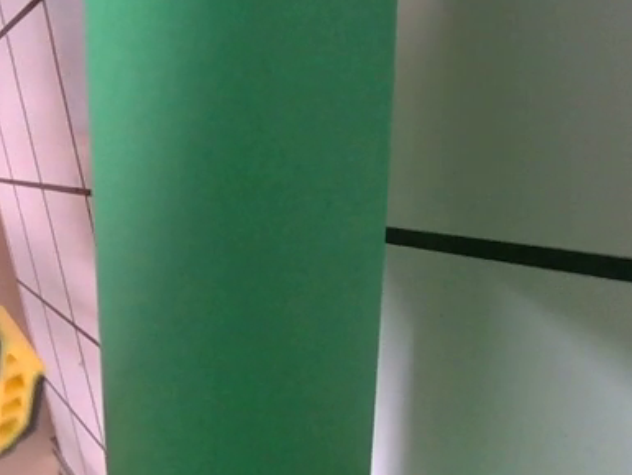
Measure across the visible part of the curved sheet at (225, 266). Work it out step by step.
Physical size ≈ 3.1 cm
Edges: (97, 266), (383, 266)
Size in the image = 383 - 97 = 286 px
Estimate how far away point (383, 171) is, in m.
0.07
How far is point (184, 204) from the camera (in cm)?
6.3
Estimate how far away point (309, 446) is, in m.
0.07
